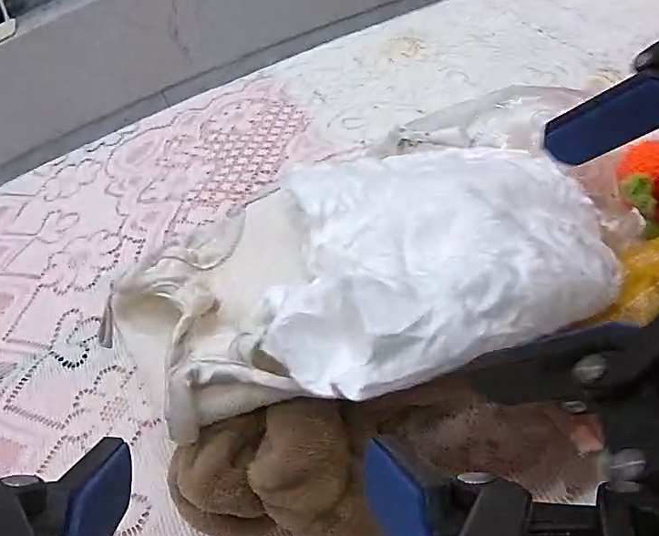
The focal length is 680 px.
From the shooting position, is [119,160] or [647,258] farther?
[119,160]

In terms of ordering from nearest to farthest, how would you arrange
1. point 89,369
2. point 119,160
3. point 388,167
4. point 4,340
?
1. point 388,167
2. point 89,369
3. point 4,340
4. point 119,160

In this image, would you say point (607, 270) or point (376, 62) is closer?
point (607, 270)

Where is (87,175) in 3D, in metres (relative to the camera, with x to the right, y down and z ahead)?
(-0.184, -0.072, 0.496)

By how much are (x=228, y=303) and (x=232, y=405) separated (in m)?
0.041

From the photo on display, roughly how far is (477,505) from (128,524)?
8.00 inches

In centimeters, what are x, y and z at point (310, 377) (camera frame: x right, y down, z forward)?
(-0.5, 2.8, 17.0)

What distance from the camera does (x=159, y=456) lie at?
276 millimetres

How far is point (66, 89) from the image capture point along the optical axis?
1.506m

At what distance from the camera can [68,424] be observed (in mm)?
302

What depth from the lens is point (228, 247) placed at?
0.236 metres

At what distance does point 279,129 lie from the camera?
18.47 inches

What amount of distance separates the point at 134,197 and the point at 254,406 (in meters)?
0.299

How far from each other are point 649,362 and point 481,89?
358mm

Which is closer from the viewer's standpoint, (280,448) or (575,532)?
(575,532)

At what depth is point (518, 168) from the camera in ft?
0.789

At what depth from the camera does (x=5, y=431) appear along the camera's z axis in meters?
0.307

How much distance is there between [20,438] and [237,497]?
0.543ft

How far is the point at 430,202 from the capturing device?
0.698 ft

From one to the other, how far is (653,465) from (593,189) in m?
0.211

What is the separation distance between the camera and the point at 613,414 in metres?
0.126

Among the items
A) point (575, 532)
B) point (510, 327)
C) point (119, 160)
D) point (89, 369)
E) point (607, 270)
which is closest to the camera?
point (575, 532)

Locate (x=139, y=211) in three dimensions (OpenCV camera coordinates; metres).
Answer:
(-0.123, -0.038, 0.432)
